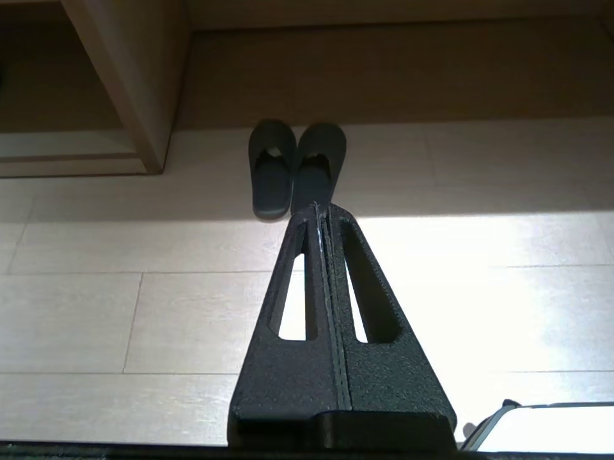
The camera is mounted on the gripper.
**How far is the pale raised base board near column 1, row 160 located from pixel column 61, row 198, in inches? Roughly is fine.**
About 6 in.

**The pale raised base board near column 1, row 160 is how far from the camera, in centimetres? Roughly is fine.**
Its depth is about 87 cm.

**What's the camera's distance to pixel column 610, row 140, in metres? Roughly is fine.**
Pixel column 610, row 140 sits about 0.97 m away.

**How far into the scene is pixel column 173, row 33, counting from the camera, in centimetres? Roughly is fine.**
The depth is 101 cm.

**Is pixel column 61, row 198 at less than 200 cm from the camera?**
Yes.

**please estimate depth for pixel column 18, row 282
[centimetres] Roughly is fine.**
I'd estimate 80 cm.

